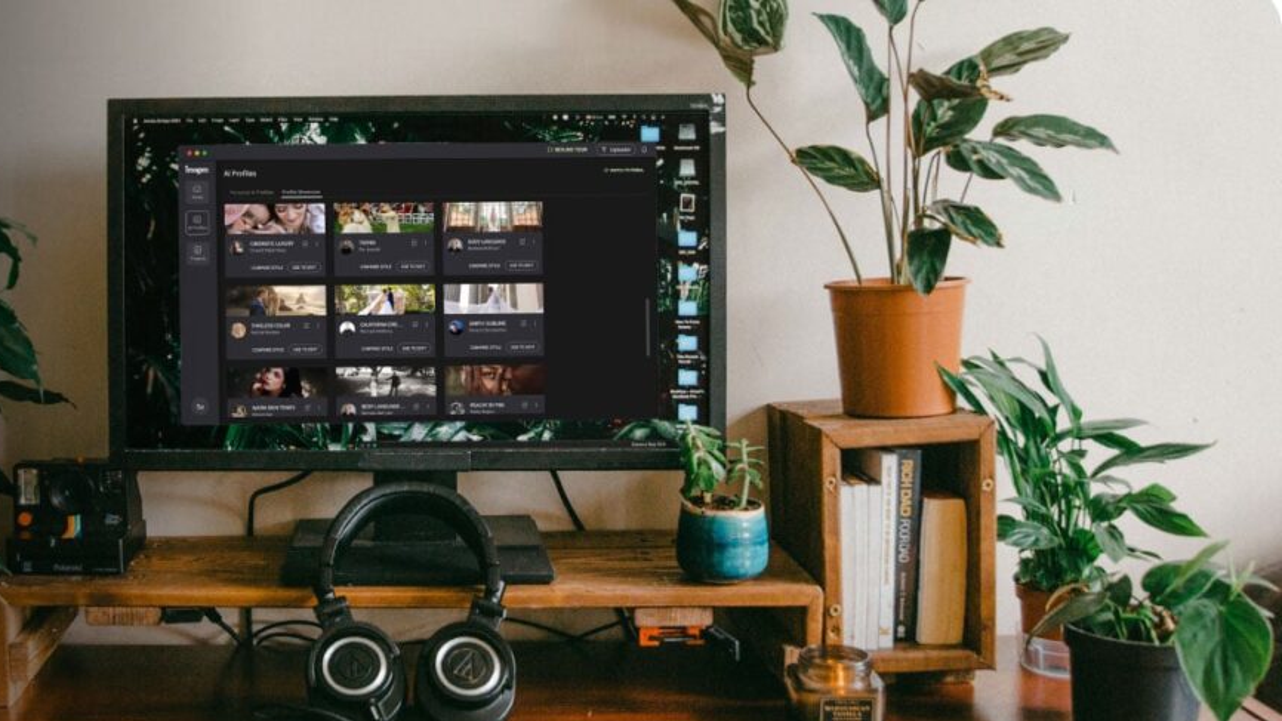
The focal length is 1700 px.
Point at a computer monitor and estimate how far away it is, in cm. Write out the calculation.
Location: (413, 280)
Opposite edges: (108, 290), (723, 271)
Size in pixels = √((723 - 108)² + (290 - 271)²) = 615 px
Real size ≈ 58.9 cm
Distance from the camera = focal length × real size / size in pixels = 1700 × 58.9 / 615 = 162.8 cm
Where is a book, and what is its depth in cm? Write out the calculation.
Location: (884, 538)
Opposite edges: (881, 449), (888, 647)
Size in pixels = √((888 - 881)² + (647 - 449)²) = 198 px
Real size ≈ 18.5 cm
Distance from the camera = focal length × real size / size in pixels = 1700 × 18.5 / 198 = 158.8 cm
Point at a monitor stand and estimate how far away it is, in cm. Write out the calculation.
Location: (418, 548)
Opposite edges: (287, 551), (542, 548)
Size in pixels = √((542 - 287)² + (551 - 548)²) = 255 px
Real size ≈ 24.1 cm
Distance from the camera = focal length × real size / size in pixels = 1700 × 24.1 / 255 = 160.7 cm
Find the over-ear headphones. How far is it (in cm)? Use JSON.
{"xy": [444, 659], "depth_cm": 146.8}
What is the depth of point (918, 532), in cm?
159.4
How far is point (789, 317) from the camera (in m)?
1.788
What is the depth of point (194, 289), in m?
1.626
